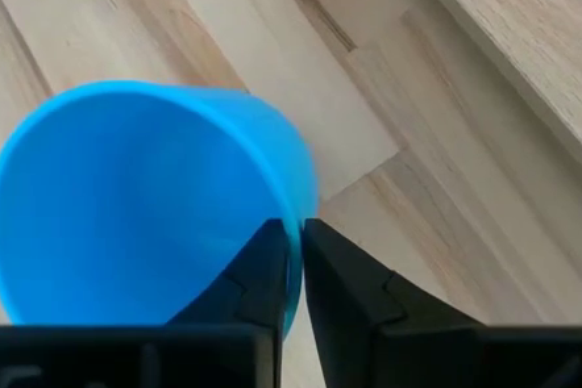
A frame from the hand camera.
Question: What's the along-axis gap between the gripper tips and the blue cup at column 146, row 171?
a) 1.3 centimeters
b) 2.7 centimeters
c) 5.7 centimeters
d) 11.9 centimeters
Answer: c)

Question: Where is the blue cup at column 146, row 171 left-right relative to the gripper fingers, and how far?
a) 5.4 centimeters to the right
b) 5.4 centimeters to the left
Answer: b)

